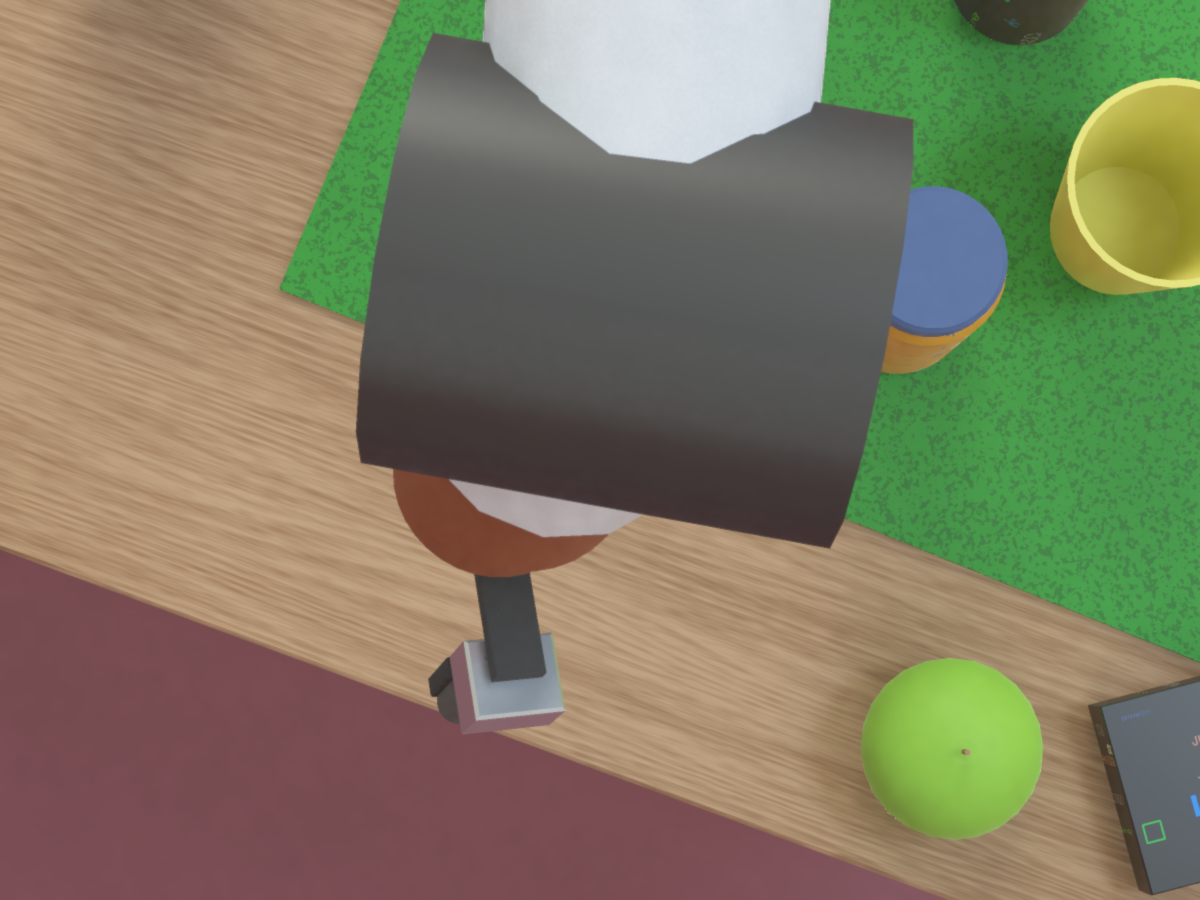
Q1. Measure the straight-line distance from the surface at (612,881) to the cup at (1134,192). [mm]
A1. 1047 mm

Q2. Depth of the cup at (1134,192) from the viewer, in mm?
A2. 1138 mm

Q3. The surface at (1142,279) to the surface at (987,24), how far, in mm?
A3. 169 mm

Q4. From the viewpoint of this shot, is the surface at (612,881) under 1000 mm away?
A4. no

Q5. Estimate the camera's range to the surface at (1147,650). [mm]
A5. 1127 mm

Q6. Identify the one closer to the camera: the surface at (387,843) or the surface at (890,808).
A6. the surface at (890,808)

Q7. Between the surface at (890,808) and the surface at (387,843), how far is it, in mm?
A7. 1026 mm

